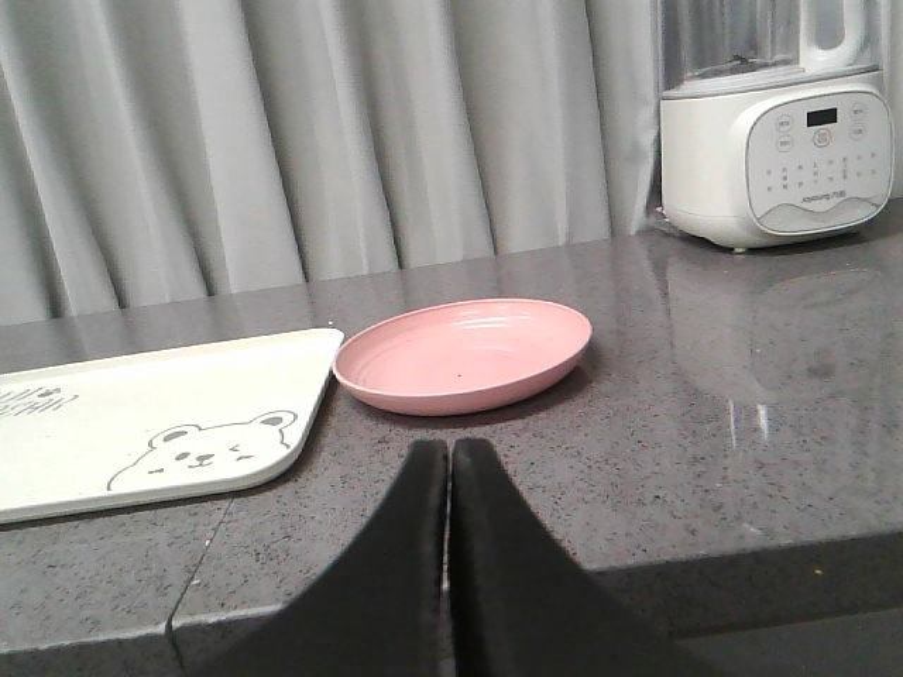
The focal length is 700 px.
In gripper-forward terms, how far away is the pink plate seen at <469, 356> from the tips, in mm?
415 millimetres

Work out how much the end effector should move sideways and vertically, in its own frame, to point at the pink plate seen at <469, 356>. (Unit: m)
right by 0.019 metres, then down by 0.161 metres

